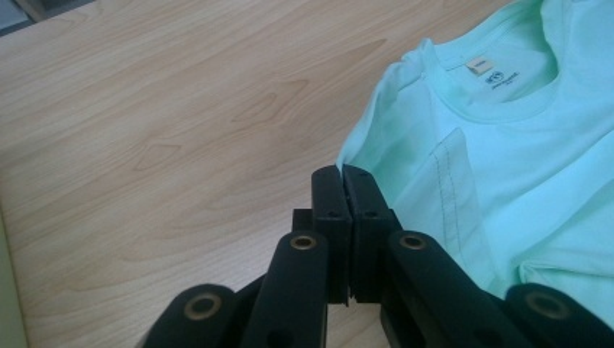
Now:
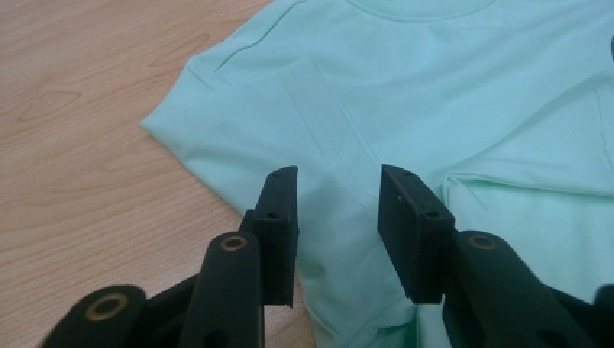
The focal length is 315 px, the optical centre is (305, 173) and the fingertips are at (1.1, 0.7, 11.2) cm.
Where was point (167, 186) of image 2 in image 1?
[263, 221]
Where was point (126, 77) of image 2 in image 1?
[214, 132]
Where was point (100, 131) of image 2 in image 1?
[202, 177]
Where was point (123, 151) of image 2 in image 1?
[223, 193]
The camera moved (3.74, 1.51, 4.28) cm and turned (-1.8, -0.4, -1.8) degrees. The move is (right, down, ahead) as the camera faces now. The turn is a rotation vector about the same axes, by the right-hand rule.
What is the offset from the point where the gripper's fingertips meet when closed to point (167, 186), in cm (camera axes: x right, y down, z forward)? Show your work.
Same point in image 1: (263, 221)
Lens distortion: small
With the camera's turn undone = (263, 221) rotated by (1.8, 0.4, 1.8) degrees = (264, 210)
Shift in x = 264 - 167 = 97 px
Pixels from centre = 264 - 305 = -41 px
Depth = (focal length * move right - pixels from centre * move ahead) / shift = (315 * 3.74 - (-41) * 4.28) / 97 = (1178.1 - (-175.48)) / 97 = 1353.58 / 97 = 14.0 cm
Right of the camera = (x - centre x) * depth / focal length = (167 - 305) * 14.0 / 315 = -6.1 cm
Down from the camera = (y - centre y) * depth / focal length = (186 - 173) * 14.0 / 315 = 0.6 cm
Offset = (right, down, depth) - fingertips = (-6.1, 0.6, 14.0) - (1.1, 0.7, 11.2) = (-7.2, -0.1, 2.8) cm
Between the fingers? no
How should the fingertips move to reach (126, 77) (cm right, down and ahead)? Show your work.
Same point in image 1: (214, 132)
Lens distortion: small
With the camera's turn undone = (214, 132) rotated by (1.8, 0.4, 1.8) degrees = (217, 119)
Shift in x = 217 - 126 = 91 px
Pixels from centre = 217 - 305 = -88 px
Depth = (focal length * move right - pixels from centre * move ahead) / shift = (315 * 3.74 - (-88) * 4.28) / 91 = (1178.1 - (-376.64)) / 91 = 1554.74 / 91 = 17.1 cm
Right of the camera = (x - centre x) * depth / focal length = (126 - 305) * 17.1 / 315 = -9.7 cm
Down from the camera = (y - centre y) * depth / focal length = (77 - 173) * 17.1 / 315 = -5.2 cm
Offset = (right, down, depth) - fingertips = (-9.7, -5.2, 17.1) - (1.1, 0.7, 11.2) = (-10.8, -5.9, 5.9) cm
Between the fingers? no
